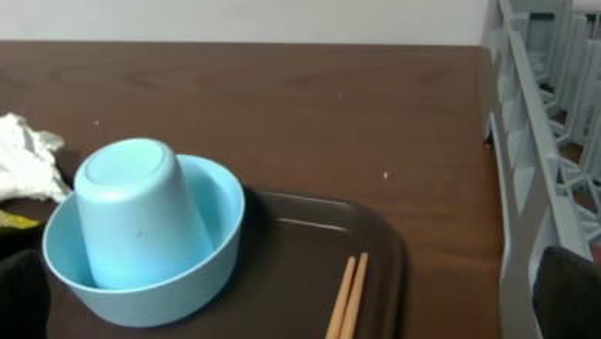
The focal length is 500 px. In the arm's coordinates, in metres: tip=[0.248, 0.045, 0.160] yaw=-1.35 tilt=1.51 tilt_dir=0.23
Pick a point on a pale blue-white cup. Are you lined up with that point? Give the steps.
Pale blue-white cup: pixel (146, 234)
Where the gripper would land if lowered vertically: below the picture
Offset right in the picture ≈ -0.083 m
Offset up in the picture ≈ 0.137 m
Picture right, in the arm's axes = (cos(yaw), sin(yaw)) = (cos(-1.35), sin(-1.35)) = (0.219, -0.976)
Picture up, in the arm's axes = (-sin(yaw), cos(yaw)) = (0.976, 0.219)
Move = offset right * picture right + offset up * picture up = -0.083 * (0.219, -0.976) + 0.137 * (0.976, 0.219) = (0.116, 0.111) m
New position = tip + move = (0.248, 0.045) + (0.116, 0.111) = (0.364, 0.156) m
Length of the move = sqrt(0.116^2 + 0.111^2) = 0.161 m
Lined up (within 0.02 m)? 0.161 >= 0.02, so no
